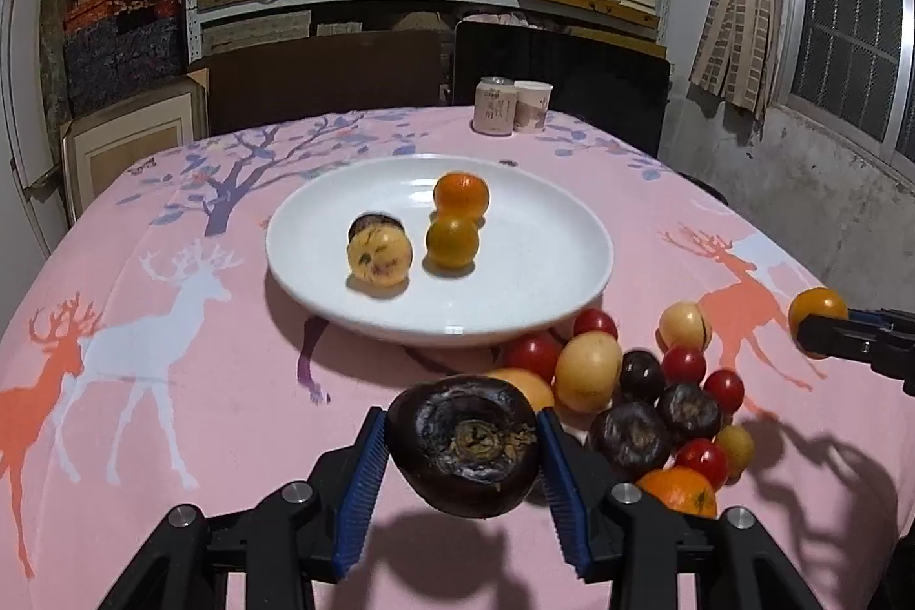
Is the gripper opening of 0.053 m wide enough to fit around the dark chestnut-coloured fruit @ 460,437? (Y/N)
Y
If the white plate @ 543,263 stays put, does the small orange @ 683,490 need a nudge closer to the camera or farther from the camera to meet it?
farther
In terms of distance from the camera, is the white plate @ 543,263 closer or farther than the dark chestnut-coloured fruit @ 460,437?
farther
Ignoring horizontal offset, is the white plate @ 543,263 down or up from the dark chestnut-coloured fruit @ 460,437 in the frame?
up
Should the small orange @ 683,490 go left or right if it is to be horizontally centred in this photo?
left
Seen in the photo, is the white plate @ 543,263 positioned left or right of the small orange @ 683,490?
left
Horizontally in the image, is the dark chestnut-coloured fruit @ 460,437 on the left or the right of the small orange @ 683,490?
left
